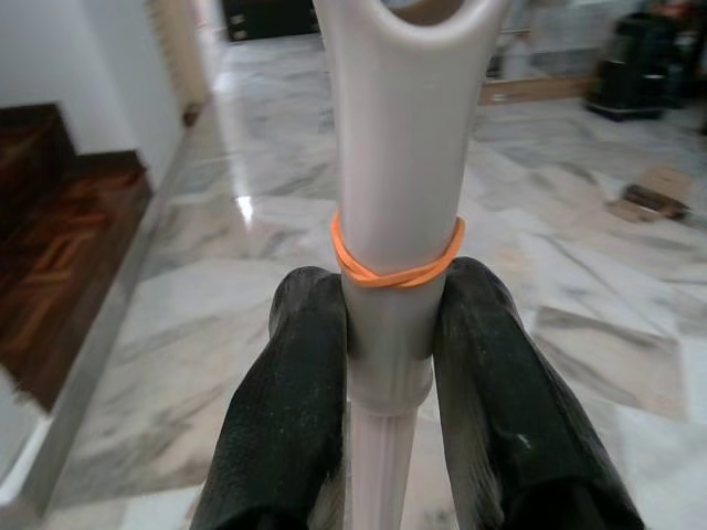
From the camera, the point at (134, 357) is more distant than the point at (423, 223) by 102.8 centimetres.
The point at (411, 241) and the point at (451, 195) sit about 0.9 centimetres from each other.
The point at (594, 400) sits 92.9 centimetres from the camera.
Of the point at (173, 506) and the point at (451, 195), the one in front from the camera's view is the point at (451, 195).
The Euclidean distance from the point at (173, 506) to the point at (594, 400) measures 84.8 centimetres.
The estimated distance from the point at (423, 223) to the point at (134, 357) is 119.2 centimetres.
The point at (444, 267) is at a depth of 7.7 centimetres.
